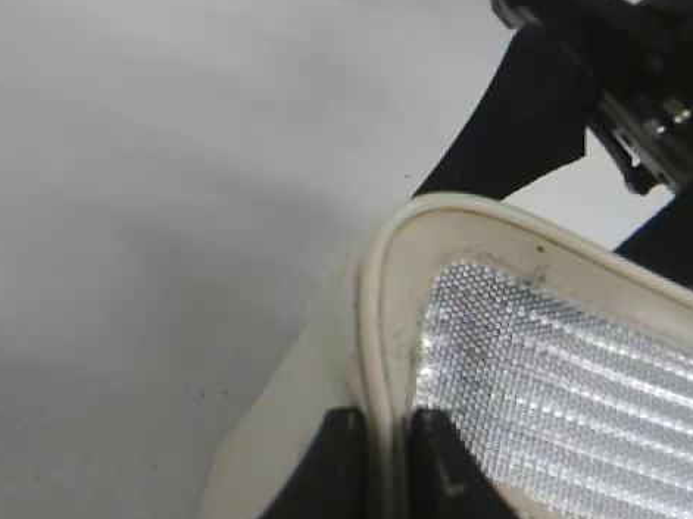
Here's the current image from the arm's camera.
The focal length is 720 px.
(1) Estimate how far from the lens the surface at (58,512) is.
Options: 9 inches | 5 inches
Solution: 9 inches
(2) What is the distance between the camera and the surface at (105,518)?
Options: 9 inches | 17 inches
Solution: 9 inches
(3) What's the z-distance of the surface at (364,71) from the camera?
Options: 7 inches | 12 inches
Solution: 12 inches
